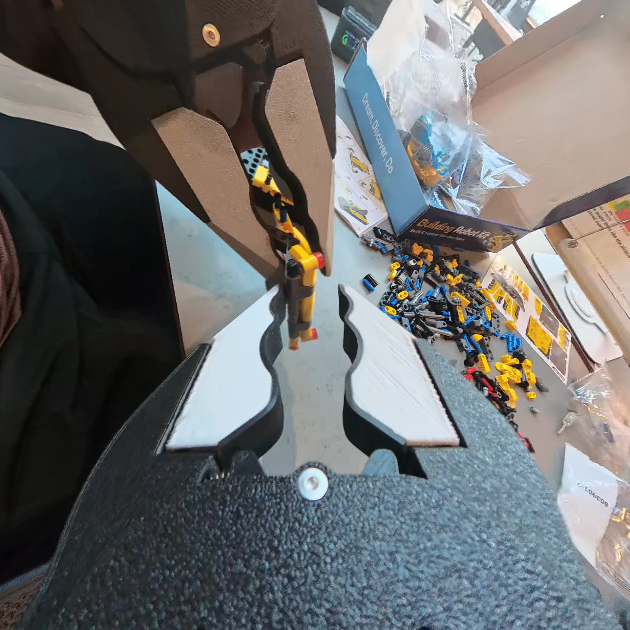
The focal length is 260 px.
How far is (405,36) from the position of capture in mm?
304

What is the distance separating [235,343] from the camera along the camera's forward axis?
0.094 meters

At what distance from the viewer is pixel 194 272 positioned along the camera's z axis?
0.210 metres

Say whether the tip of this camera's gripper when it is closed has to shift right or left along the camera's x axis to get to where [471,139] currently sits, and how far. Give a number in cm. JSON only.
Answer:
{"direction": "right", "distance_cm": 18.4}

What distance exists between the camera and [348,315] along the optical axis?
11.4 cm

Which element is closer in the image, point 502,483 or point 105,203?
point 502,483

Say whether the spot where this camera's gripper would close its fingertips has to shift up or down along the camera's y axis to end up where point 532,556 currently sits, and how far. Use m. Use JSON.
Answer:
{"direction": "down", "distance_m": 0.056}

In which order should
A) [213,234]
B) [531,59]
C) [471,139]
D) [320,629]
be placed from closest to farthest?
[320,629] → [213,234] → [471,139] → [531,59]

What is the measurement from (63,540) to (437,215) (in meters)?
0.363

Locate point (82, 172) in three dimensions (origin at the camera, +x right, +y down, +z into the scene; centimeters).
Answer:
(-26.7, -16.4, 30.4)

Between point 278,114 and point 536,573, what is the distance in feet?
0.513

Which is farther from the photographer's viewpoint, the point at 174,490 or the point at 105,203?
the point at 105,203

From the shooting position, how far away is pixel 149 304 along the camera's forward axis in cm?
36.2

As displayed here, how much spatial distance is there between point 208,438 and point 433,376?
0.065 m

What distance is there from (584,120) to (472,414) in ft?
1.961

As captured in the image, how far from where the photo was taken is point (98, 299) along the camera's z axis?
1.039 feet

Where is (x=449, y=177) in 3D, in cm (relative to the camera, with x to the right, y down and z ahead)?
(21.6, -22.1, 42.5)

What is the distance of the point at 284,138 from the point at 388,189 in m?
0.275

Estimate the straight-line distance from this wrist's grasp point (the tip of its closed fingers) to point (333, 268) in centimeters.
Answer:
13.1

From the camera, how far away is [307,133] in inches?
4.83

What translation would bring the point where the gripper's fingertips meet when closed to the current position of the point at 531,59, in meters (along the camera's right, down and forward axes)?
(0.380, -0.435, 0.312)

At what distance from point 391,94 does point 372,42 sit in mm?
59

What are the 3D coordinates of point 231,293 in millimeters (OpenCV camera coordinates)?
(-68, -18, 218)

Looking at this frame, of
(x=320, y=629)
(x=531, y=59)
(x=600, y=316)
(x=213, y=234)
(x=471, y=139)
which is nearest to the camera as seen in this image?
(x=320, y=629)

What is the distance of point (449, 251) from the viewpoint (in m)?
0.392

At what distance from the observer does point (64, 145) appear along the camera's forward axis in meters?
0.301

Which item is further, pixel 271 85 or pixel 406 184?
pixel 406 184
